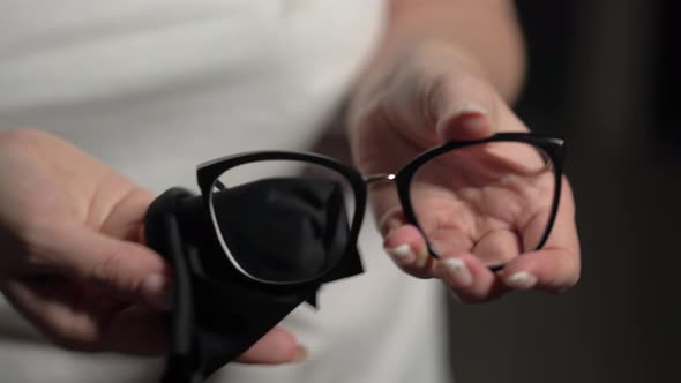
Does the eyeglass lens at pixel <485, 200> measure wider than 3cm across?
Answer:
yes
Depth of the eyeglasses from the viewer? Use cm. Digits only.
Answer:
48.0
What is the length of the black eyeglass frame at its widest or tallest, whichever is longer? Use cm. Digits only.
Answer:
13.3
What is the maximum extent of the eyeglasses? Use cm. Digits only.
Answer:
13.1
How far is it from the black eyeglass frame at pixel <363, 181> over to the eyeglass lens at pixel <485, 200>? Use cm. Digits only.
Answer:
5.0
